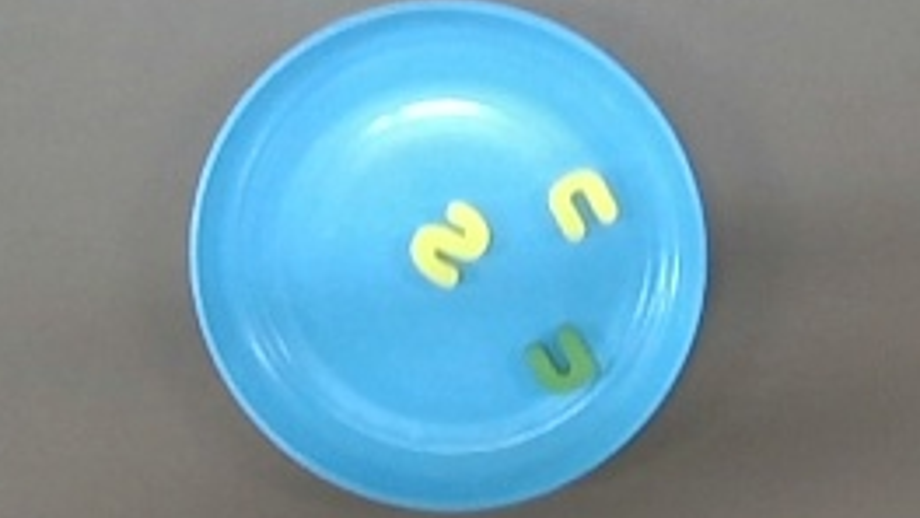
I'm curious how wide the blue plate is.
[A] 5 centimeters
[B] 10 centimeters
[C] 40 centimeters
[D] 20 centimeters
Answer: [D]
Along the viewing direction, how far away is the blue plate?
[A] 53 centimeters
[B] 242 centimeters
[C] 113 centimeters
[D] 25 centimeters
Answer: [A]
